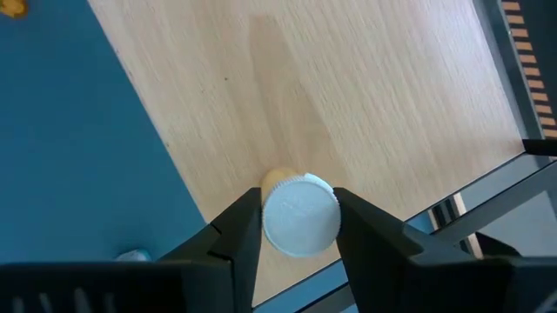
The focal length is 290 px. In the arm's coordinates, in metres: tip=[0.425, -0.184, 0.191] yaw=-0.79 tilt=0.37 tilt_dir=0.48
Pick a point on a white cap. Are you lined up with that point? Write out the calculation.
White cap: pixel (300, 208)
Going straight down, the gripper lands at: (304, 202)
Error right in the image: about -0.004 m
Error up in the image: about 0.001 m
Image right, in the arm's axes = (cos(yaw), sin(yaw)) = (cos(-0.79), sin(-0.79)) = (0.704, -0.710)
Image up, in the arm's axes = (-sin(yaw), cos(yaw)) = (0.710, 0.704)
Move = error right * image right + error up * image up = -0.004 * (0.704, -0.710) + 0.001 * (0.710, 0.704) = (-0.002, 0.004) m
Target = tip + move = (0.425, -0.184) + (-0.002, 0.004) = (0.423, -0.180) m
Length of the move = sqrt((-0.002)^2 + 0.004^2) = 0.004 m
Lined up (within 0.02 m)? 0.004 < 0.02, so yes
